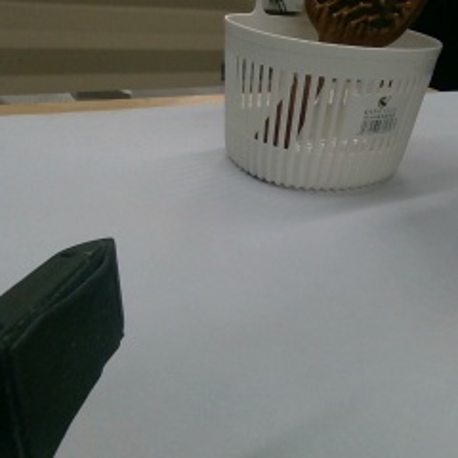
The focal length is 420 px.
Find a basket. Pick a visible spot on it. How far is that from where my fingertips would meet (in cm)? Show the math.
Where the fingertips would meet: at (303, 256), depth ≈ 11.4 cm
Basket: at (321, 134), depth ≈ 27.4 cm
Ahead = object depth - fingertip depth = 27.4 - 11.4 = 16.0 cm
Right of the fingertips ≈ 2.6 cm
Down from the fingertips ≈ -7.0 cm
Straight-line distance = √(ahead² + right² + down²) = √(16.0² + 2.6² + (-7.0)²) = 17.7 cm
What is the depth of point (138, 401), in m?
0.153
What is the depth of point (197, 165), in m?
0.322
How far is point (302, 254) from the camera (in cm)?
23.9
